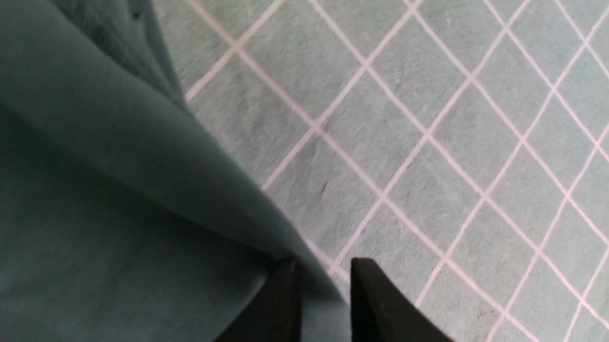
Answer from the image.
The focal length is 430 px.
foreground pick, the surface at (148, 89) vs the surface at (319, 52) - The surface at (148, 89)
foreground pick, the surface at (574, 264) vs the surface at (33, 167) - The surface at (33, 167)
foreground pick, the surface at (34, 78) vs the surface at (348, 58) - The surface at (34, 78)
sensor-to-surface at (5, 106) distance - 5.5 in
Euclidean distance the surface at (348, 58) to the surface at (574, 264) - 7.1 in
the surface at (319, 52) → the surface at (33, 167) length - 4.8 in
